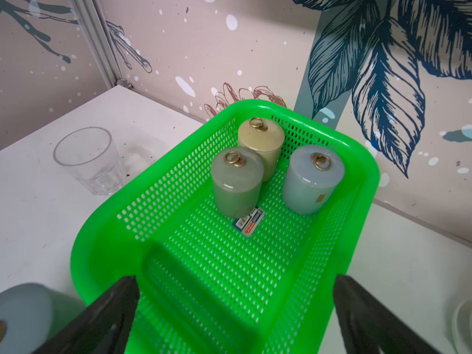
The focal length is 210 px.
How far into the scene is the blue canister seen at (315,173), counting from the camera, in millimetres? I'd say 297 millimetres.
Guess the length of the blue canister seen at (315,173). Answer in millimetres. 109 millimetres.
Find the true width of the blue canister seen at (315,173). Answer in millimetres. Close to 72 millimetres.
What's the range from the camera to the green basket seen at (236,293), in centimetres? Roughly 28.2 centimetres from the viewpoint.
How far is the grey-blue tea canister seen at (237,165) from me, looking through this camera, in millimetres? About 295 millimetres.
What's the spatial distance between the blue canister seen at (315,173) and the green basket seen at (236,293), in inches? Approximately 7.5 inches.
